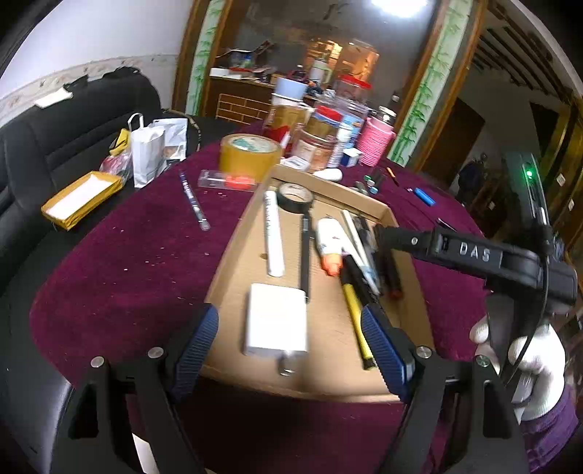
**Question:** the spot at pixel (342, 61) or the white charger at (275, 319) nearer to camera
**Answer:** the white charger at (275, 319)

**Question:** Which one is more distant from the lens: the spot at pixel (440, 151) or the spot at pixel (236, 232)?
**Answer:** the spot at pixel (440, 151)

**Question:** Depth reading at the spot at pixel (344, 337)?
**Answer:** about 19.4 cm

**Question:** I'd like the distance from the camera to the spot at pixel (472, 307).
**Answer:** about 28.8 cm

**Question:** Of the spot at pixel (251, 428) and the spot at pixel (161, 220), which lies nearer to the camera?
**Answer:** the spot at pixel (251, 428)

